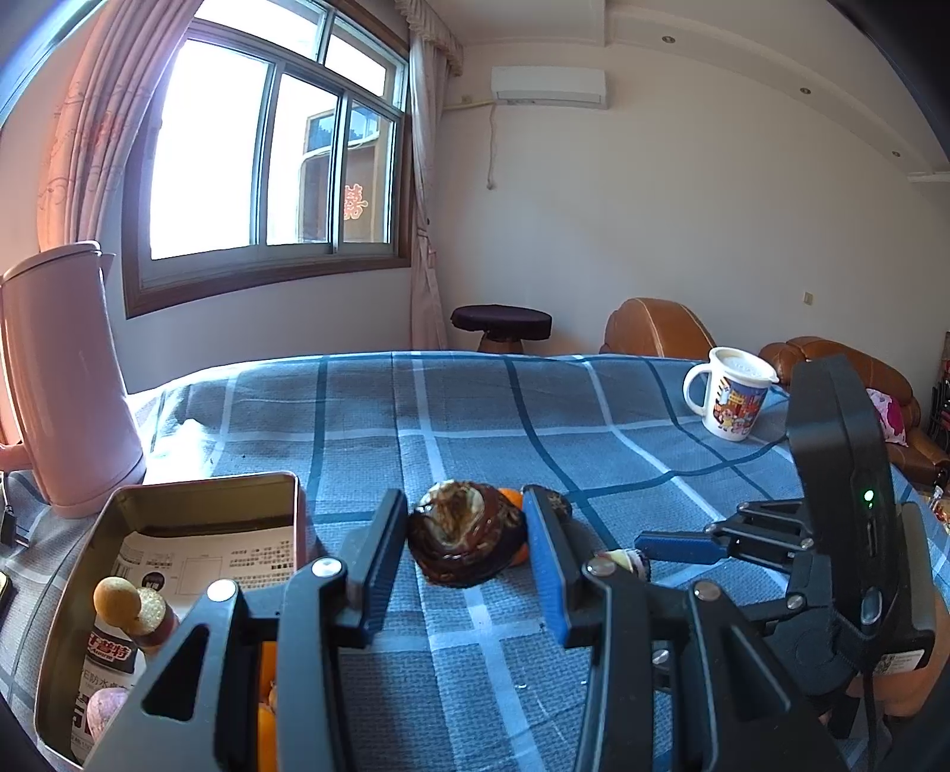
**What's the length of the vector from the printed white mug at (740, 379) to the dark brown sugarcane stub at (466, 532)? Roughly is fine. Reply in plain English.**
Taking depth into account, the printed white mug at (740, 379) and the dark brown sugarcane stub at (466, 532) are 0.40 meters apart.

